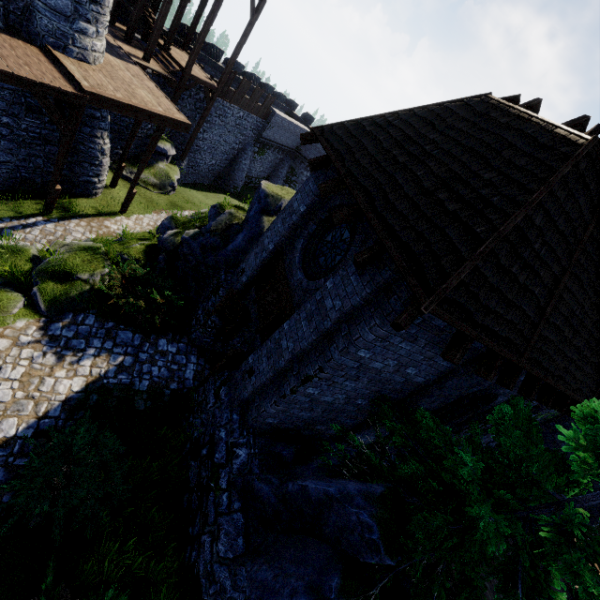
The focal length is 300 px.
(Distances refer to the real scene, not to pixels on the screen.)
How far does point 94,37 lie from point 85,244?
834 centimetres

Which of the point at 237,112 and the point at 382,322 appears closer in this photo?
the point at 382,322

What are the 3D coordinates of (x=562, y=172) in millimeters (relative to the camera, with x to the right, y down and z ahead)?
(4101, -1988, 4695)

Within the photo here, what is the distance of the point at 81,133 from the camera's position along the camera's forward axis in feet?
44.1

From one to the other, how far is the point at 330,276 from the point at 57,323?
7862 mm

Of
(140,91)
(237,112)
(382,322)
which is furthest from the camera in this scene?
(237,112)

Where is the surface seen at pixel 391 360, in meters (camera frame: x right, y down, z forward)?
(1.83, 1.21, 6.00)

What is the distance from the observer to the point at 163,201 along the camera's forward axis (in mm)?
20688

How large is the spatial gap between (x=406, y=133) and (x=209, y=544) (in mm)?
9672

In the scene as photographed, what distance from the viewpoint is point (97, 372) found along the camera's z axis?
820 cm

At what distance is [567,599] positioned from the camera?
41.0 ft

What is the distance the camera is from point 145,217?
17.7 m

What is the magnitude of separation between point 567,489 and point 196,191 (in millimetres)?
26630

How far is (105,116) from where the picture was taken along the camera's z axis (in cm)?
1375

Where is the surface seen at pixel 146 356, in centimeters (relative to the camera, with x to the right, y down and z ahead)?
(-469, 173, 917)

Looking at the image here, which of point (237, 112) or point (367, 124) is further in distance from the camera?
point (237, 112)

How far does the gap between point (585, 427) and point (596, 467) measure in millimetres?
543

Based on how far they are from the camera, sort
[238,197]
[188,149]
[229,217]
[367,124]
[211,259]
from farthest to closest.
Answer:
[238,197]
[188,149]
[229,217]
[211,259]
[367,124]

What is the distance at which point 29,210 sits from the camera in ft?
42.4

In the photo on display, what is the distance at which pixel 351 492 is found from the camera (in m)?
5.09

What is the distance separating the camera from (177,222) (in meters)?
13.2

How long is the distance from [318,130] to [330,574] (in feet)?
32.1

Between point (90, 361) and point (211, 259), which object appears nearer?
point (90, 361)
